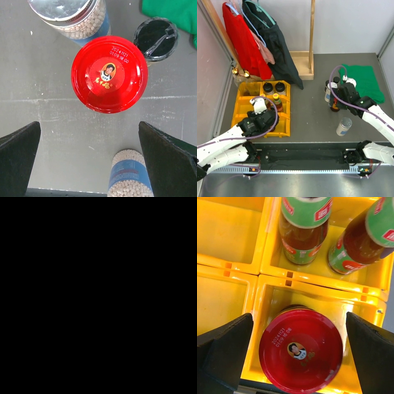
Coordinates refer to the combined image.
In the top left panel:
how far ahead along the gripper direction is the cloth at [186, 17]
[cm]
15.3 cm

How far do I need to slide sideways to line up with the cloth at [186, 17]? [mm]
Right 132 mm

